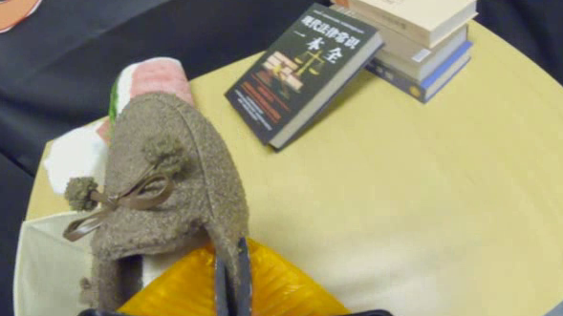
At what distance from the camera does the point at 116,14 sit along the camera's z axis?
1.868ft

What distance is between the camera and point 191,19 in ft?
2.10

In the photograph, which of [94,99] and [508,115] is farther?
[94,99]

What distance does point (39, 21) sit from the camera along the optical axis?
0.51 meters

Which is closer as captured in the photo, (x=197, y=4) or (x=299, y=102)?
(x=299, y=102)

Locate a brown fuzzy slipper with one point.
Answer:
[165,187]

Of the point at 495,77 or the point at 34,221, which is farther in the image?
the point at 495,77

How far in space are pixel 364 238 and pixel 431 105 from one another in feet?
0.89

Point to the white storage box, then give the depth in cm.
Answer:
(47, 292), 28.9 cm

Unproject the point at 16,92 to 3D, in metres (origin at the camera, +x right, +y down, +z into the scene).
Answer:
(-0.760, -0.179, 0.624)

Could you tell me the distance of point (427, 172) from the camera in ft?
1.29

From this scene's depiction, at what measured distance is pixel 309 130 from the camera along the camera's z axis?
0.51 m

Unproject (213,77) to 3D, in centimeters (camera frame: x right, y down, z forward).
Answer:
(-15.2, -20.5, 66.0)

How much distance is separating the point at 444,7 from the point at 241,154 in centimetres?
45.0

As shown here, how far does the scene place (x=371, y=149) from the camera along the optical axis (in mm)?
450

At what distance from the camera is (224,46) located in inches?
28.35

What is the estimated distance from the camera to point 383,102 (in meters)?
0.50

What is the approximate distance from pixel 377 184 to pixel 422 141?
10.4 centimetres

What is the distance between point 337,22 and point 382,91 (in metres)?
0.16
